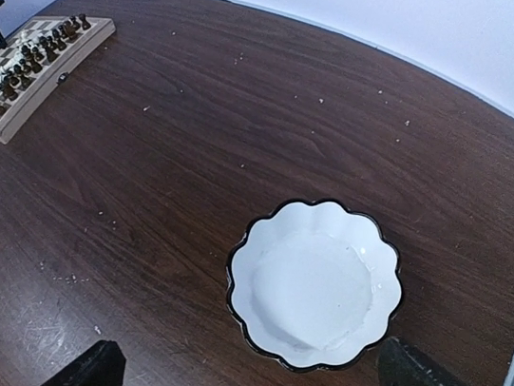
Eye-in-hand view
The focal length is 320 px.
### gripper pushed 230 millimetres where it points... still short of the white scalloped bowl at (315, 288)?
no

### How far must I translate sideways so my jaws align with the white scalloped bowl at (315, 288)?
right: 58 millimetres

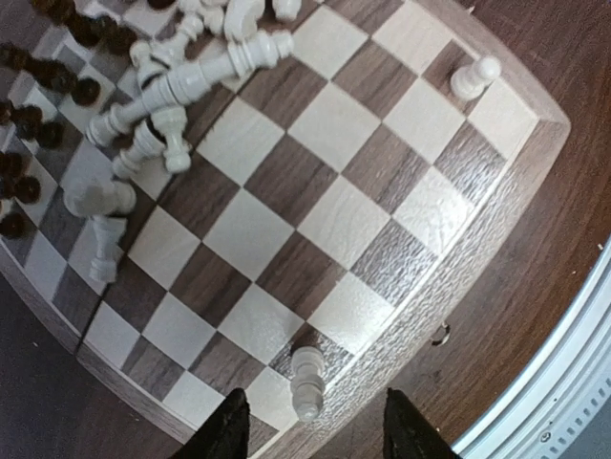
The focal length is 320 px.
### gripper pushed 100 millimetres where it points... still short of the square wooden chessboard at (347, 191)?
no

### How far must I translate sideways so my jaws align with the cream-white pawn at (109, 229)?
left: 93 millimetres

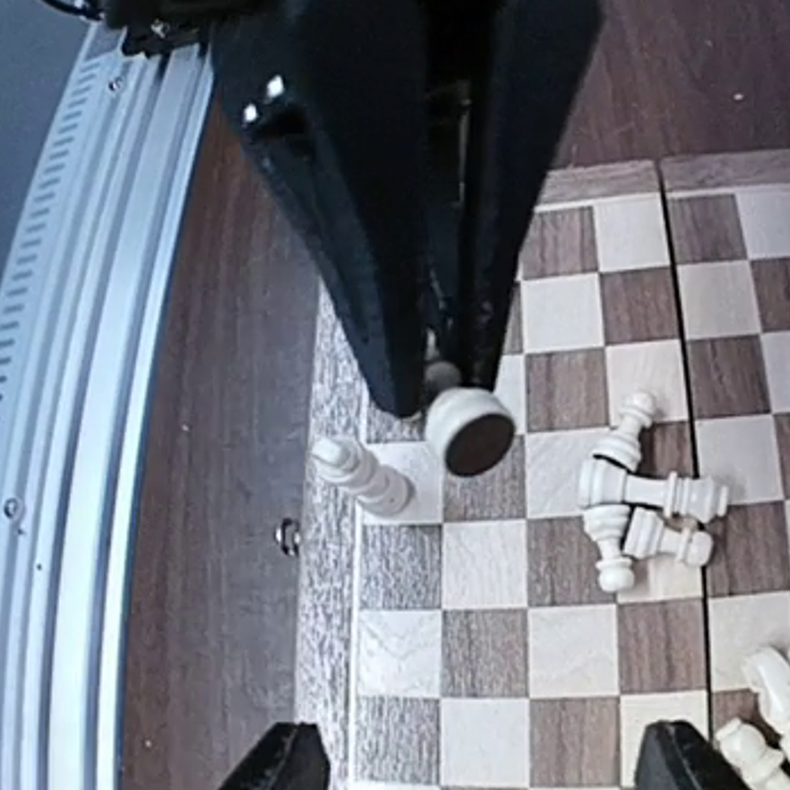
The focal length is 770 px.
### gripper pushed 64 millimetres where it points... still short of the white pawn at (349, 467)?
yes

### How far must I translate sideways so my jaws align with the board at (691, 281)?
right: 80 millimetres

